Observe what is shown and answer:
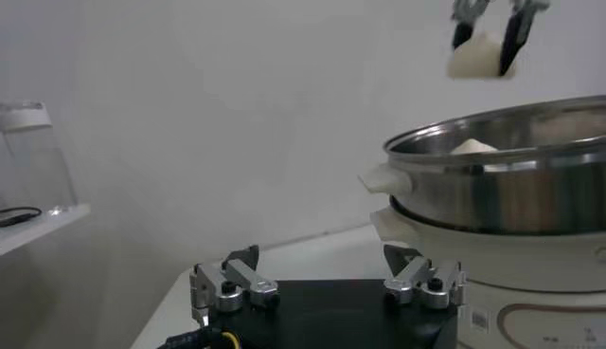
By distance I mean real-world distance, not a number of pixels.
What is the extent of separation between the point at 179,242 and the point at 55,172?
286mm

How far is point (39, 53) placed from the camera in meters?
0.605

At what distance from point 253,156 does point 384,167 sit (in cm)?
37.5

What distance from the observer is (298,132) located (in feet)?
2.218

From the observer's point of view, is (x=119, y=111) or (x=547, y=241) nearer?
(x=547, y=241)

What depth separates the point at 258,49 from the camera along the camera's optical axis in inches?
24.95

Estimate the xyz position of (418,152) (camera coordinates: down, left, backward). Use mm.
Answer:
(-37, -166, -456)

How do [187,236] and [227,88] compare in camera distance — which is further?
[187,236]

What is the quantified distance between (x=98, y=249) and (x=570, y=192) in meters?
0.839

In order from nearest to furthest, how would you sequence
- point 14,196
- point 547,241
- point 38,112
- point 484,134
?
point 547,241
point 484,134
point 38,112
point 14,196

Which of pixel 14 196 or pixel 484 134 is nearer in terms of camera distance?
pixel 484 134

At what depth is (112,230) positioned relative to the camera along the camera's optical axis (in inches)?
27.48

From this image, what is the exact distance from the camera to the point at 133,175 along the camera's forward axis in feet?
2.208

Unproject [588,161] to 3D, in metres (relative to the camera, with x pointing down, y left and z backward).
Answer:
(-0.011, -0.202, -0.221)

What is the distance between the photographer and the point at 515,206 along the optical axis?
246 millimetres

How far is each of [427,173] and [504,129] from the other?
0.793ft

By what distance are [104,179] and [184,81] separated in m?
0.278

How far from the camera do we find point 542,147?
23.0 centimetres

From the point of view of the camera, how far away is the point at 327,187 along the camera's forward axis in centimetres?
70.6

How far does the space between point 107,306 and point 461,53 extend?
889 mm

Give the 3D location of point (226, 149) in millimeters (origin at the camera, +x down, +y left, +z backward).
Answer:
(-61, 172, -674)

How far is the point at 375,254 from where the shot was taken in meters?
0.585

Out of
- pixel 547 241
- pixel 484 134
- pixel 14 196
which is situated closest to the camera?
pixel 547 241
